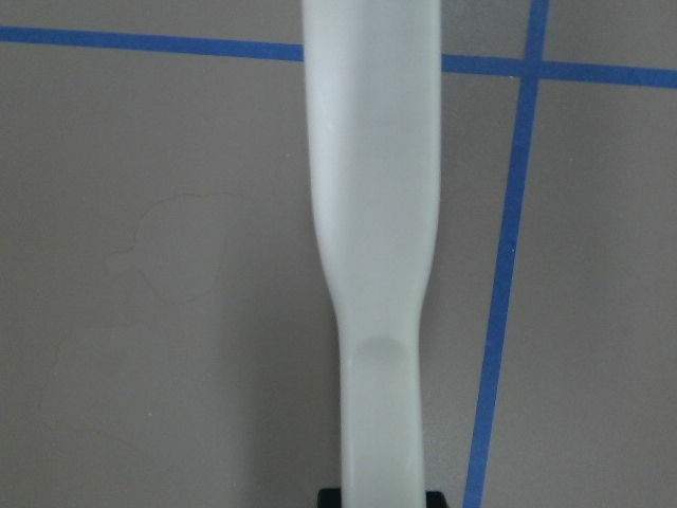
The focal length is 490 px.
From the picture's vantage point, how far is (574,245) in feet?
0.902

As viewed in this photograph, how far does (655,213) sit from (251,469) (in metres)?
0.280

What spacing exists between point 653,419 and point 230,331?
0.817 ft

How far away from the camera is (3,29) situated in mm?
322

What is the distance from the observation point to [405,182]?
151 millimetres

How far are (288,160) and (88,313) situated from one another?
165 mm

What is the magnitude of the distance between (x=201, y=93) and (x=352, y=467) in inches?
9.61

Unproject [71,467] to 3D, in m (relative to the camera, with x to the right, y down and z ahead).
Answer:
(-0.177, 0.142, 0.322)

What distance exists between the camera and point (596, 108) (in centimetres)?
27.2

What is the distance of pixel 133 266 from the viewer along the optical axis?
313 millimetres

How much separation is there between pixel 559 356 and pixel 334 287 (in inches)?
7.15

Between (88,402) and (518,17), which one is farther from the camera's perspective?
(88,402)

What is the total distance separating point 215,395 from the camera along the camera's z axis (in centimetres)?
30.7

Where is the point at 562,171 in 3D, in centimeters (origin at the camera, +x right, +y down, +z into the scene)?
(12.5, -4.5, 27.5)

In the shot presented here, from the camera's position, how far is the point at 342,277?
0.503 ft

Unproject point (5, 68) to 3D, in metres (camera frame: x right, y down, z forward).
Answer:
(-0.222, -0.122, 0.322)

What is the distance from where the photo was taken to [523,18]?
0.907 ft

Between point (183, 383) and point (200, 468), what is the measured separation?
0.055m

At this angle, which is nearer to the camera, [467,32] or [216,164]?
[467,32]

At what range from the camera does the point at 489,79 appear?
11.00 inches
